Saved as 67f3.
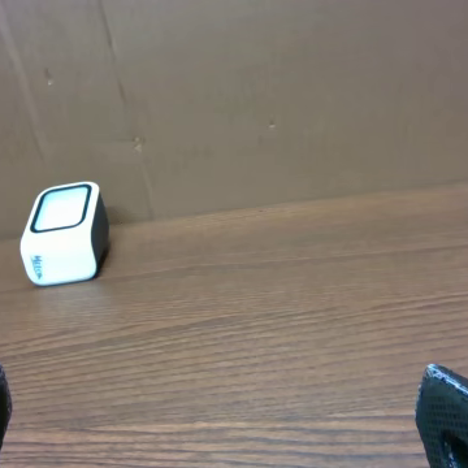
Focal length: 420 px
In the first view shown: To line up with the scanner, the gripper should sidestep left.
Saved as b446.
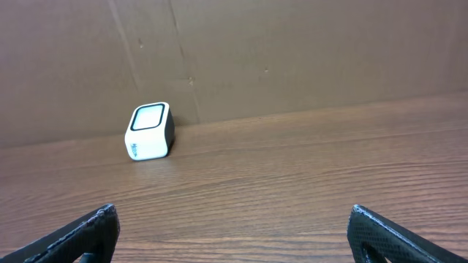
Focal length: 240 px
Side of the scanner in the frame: left.
